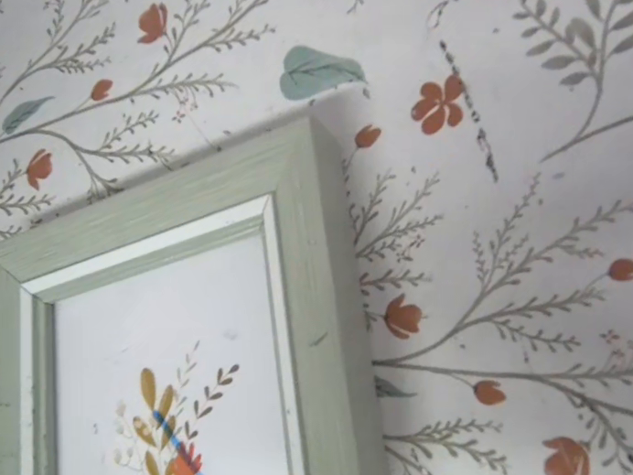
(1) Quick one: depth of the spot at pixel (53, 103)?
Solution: around 27.3 centimetres
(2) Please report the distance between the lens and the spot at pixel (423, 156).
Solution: around 18.9 centimetres
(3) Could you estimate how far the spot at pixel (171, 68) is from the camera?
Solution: around 24.6 centimetres
